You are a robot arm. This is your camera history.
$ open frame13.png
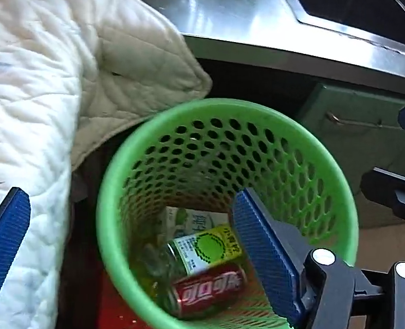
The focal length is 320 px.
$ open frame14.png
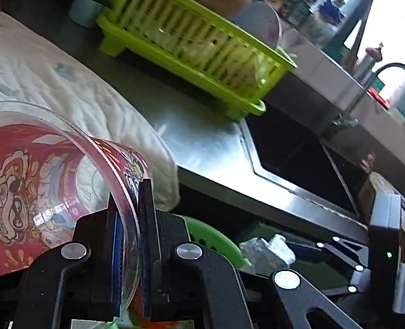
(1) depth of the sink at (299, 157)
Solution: 106.4 centimetres
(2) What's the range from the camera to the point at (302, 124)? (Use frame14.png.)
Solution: 106.8 centimetres
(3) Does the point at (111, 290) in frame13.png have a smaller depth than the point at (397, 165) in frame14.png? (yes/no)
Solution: Yes
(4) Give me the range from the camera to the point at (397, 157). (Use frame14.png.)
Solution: 128.6 centimetres
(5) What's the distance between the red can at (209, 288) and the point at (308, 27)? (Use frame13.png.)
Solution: 38.3 centimetres
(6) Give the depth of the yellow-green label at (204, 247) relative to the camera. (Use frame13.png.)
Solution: 40.7 centimetres
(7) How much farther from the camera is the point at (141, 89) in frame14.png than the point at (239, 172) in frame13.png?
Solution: 10.0 centimetres
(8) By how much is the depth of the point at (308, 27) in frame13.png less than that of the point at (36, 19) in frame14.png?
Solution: 9.5 centimetres
